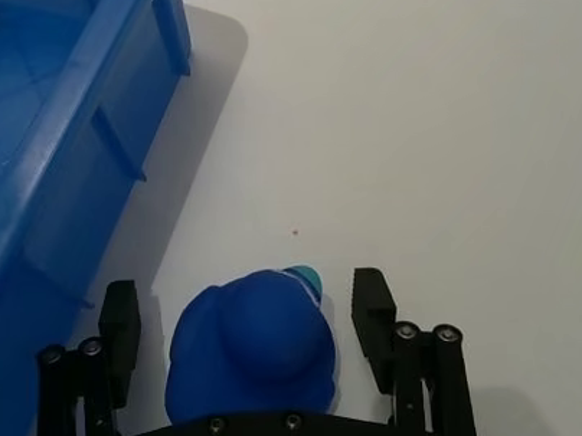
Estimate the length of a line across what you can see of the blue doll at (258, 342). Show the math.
Real size ≈ 4.5 cm
Endpoints: (170, 350), (333, 337)
Size in the image = √((333 - 170)² + (350 - 337)²) = 164 px
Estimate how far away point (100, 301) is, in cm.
18.5
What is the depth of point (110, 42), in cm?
14.6
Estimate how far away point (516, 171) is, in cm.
19.4
